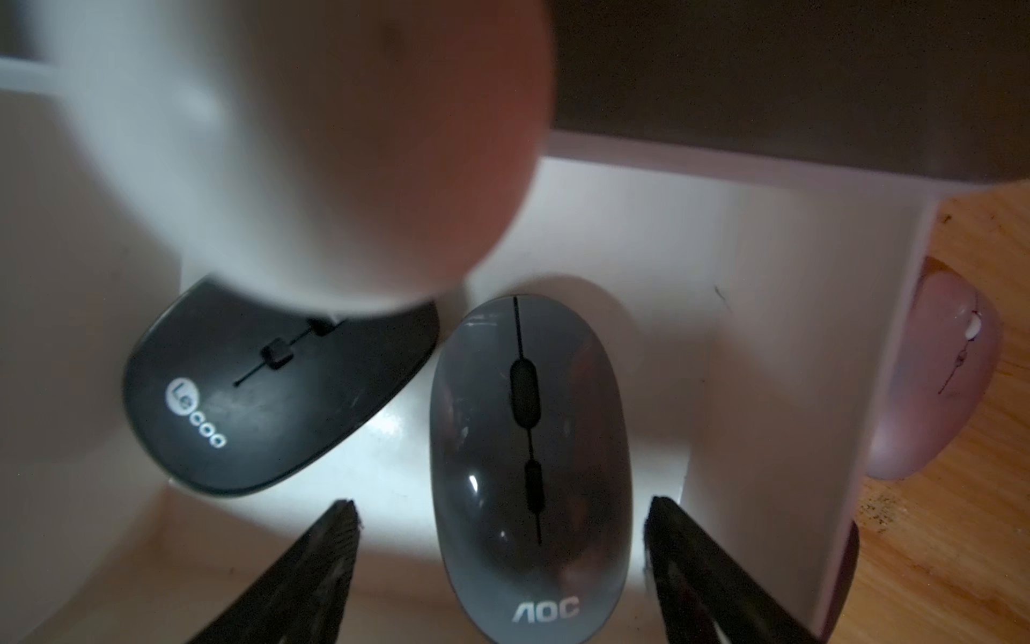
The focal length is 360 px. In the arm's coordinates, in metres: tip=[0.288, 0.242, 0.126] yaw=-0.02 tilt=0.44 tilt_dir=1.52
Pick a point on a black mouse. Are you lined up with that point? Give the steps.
Black mouse: at (238, 402)
Spot straight below the gripper: (507, 517)
Offset right in the picture ≈ -0.074 m
Offset up in the picture ≈ 0.028 m
Picture right, in the arm's axes = (cos(yaw), sin(yaw)) = (cos(-0.02), sin(-0.02)) = (1.000, -0.020)
Picture up, in the arm's axes = (-sin(yaw), cos(yaw)) = (0.020, 1.000)
Move = offset right × picture right + offset up × picture up = -0.074 × (1.000, -0.020) + 0.028 × (0.020, 1.000) = (-0.073, 0.029) m
New position = tip + move = (0.288, 0.242) + (-0.073, 0.029) = (0.215, 0.271) m
Length of the move = √((-0.073)² + 0.029²) = 0.079 m
Lined up (within 0.02 m)? 0.079 ≥ 0.02, so no
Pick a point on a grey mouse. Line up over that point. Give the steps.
Grey mouse: at (529, 445)
Spot straight below the gripper: (507, 517)
Offset right in the picture ≈ 0.006 m
Offset up in the picture ≈ 0.017 m
Picture right, in the arm's axes = (cos(yaw), sin(yaw)) = (cos(-0.02), sin(-0.02)) = (1.000, -0.020)
Picture up, in the arm's axes = (-sin(yaw), cos(yaw)) = (0.020, 1.000)
Move = offset right × picture right + offset up × picture up = 0.006 × (1.000, -0.020) + 0.017 × (0.020, 1.000) = (0.006, 0.017) m
New position = tip + move = (0.288, 0.242) + (0.006, 0.017) = (0.294, 0.259) m
Length of the move = √(0.006² + 0.017²) = 0.018 m
Lined up before moving (within 0.02 m)? 0.018 < 0.02, so yes
